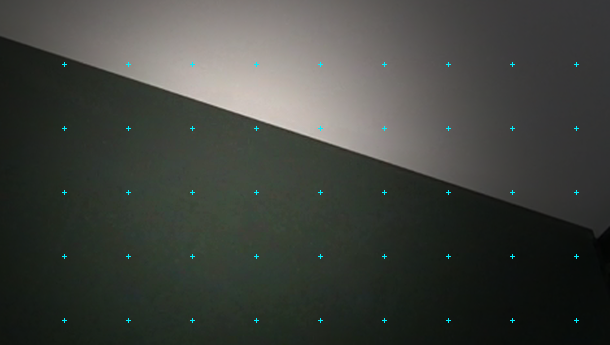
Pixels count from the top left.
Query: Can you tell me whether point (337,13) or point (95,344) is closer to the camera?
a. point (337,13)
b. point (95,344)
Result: b
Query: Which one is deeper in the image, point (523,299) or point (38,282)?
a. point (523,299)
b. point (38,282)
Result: a
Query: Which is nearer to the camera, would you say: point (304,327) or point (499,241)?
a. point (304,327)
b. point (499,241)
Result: a
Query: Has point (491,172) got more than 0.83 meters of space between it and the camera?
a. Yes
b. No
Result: b
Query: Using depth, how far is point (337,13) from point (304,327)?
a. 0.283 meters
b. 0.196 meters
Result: a
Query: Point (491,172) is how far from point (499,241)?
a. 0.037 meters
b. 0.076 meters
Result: b
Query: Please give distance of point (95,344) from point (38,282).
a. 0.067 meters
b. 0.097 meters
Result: a
